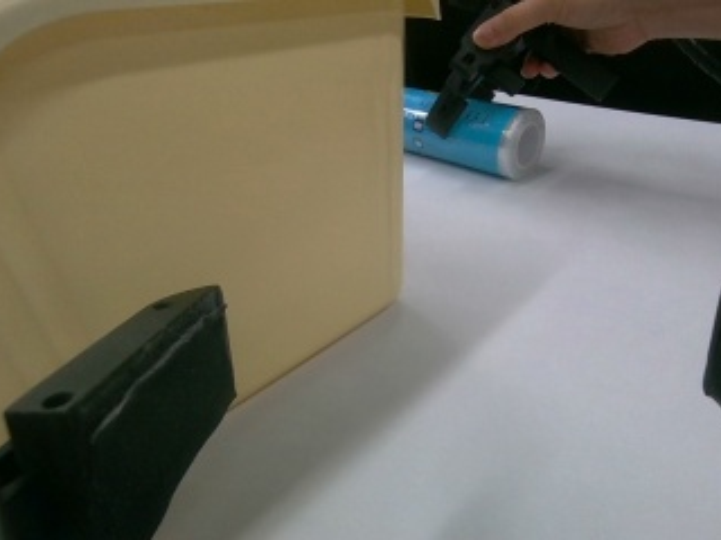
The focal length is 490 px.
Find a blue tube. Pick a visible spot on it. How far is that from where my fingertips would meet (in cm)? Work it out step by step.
Where the fingertips would meet: pixel (463, 298), depth ≈ 11.2 cm
Blue tube: pixel (494, 145), depth ≈ 39.2 cm
Forward = object depth − fingertip depth = 39.2 − 11.2 = 28.0 cm
Right of the fingertips ≈ 5.2 cm
Down from the fingertips ≈ -10.6 cm
Total distance = √(forward² + right² + down²) = √(28.0² + 5.2² + (-10.6)²) = 30.4 cm
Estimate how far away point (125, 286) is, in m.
0.147
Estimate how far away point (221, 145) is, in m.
0.156
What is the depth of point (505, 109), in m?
0.396
